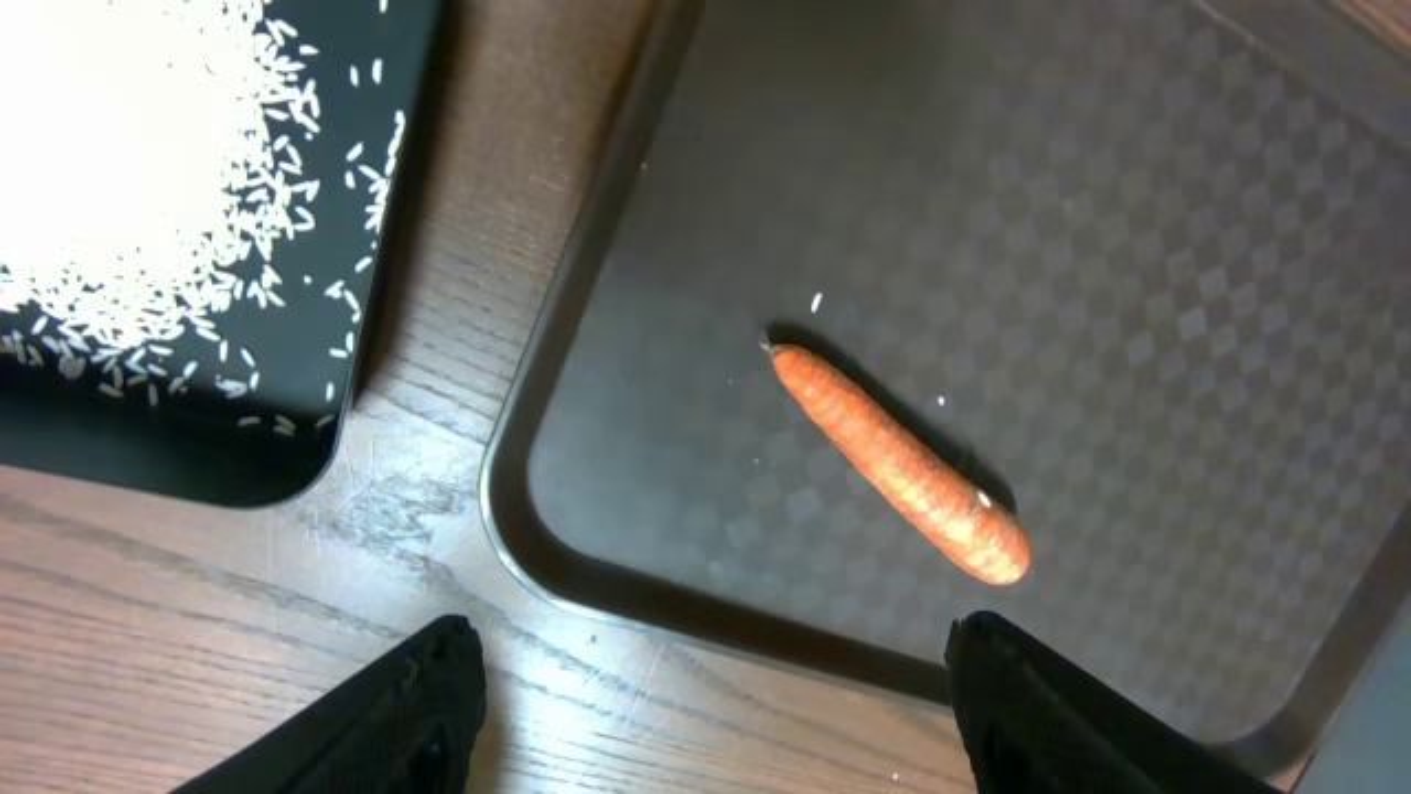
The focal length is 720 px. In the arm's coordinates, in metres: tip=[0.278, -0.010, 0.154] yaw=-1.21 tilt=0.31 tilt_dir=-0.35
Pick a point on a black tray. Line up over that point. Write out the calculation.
Black tray: pixel (1081, 208)
Where the gripper would land: (615, 394)
Offset right in the picture ≈ 0.173 m
Offset up in the picture ≈ 0.066 m
Picture right, in the arm's axes = (cos(yaw), sin(yaw)) = (cos(-1.21), sin(-1.21)) = (0.353, -0.936)
Picture up, in the arm's axes = (-sin(yaw), cos(yaw)) = (0.936, 0.353)
Move = offset right * picture right + offset up * picture up = 0.173 * (0.353, -0.936) + 0.066 * (0.936, 0.353) = (0.123, -0.139) m
Target = tip + move = (0.278, -0.010) + (0.123, -0.139) = (0.401, -0.149) m
Distance to move = sqrt(0.123^2 + (-0.139)^2) = 0.186 m
Lined up already (within 0.02 m)? 0.186 >= 0.02, so no
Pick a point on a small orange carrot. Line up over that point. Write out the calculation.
Small orange carrot: pixel (966, 526)
Where the gripper would land: (615, 394)
Offset right in the picture ≈ 0.124 m
Offset up in the picture ≈ -0.047 m
Picture right, in the arm's axes = (cos(yaw), sin(yaw)) = (cos(-1.21), sin(-1.21)) = (0.353, -0.936)
Picture up, in the arm's axes = (-sin(yaw), cos(yaw)) = (0.936, 0.353)
Move = offset right * picture right + offset up * picture up = 0.124 * (0.353, -0.936) + (-0.047) * (0.936, 0.353) = (0.000, -0.133) m
Target = tip + move = (0.278, -0.010) + (0.000, -0.133) = (0.278, -0.143) m
Distance to move = sqrt(0.000^2 + (-0.133)^2) = 0.133 m
Lined up already (within 0.02 m)? 0.133 >= 0.02, so no
